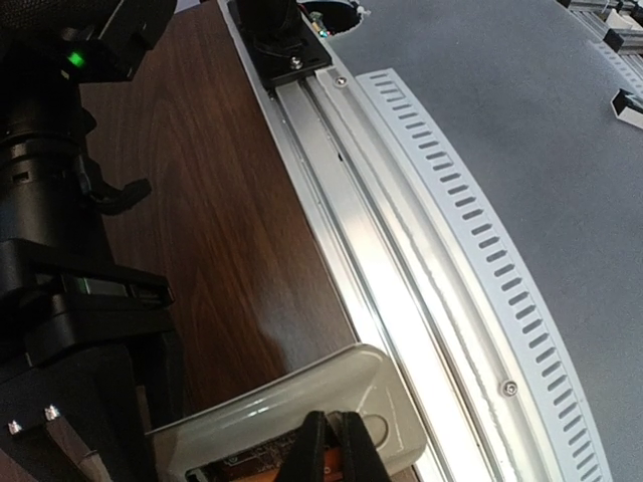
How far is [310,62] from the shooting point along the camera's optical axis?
280 millimetres

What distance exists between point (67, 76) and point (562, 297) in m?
0.32

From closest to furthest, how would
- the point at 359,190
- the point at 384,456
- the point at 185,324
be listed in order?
the point at 384,456 < the point at 185,324 < the point at 359,190

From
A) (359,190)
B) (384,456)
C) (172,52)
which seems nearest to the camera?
(384,456)

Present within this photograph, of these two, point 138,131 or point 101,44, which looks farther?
point 138,131

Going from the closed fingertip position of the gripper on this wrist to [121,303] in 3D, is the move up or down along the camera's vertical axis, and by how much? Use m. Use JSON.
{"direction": "up", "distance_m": 0.036}

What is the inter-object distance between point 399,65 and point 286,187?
0.550ft

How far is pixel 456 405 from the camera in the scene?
7.20 inches

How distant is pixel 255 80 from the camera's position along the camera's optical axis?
287 mm

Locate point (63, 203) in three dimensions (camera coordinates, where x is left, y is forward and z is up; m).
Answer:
(0.091, 0.090, 0.016)

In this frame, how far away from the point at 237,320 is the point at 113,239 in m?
0.13

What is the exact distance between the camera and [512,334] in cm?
19.5

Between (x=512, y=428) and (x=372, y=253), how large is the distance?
150 millimetres

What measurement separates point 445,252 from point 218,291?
0.15m

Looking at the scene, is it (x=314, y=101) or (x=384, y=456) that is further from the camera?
(x=314, y=101)

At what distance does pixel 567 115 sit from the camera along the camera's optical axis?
0.26 metres

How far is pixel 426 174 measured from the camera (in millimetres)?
239

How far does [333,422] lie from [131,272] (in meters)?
0.09

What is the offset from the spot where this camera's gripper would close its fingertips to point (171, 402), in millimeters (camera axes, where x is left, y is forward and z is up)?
(58, 11, -2)

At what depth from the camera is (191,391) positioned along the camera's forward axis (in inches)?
7.59

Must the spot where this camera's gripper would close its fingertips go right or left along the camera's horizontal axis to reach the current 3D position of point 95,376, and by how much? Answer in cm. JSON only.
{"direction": "left", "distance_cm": 6.0}

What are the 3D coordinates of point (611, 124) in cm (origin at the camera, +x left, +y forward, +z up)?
(-30.0, 25.7, 13.5)

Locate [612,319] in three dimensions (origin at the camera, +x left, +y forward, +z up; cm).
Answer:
(-21.3, 19.0, -5.2)

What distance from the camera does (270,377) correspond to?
196 millimetres

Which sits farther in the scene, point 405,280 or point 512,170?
point 512,170

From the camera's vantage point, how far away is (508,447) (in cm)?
16.9

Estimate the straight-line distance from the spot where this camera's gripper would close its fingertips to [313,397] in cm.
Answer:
1.1
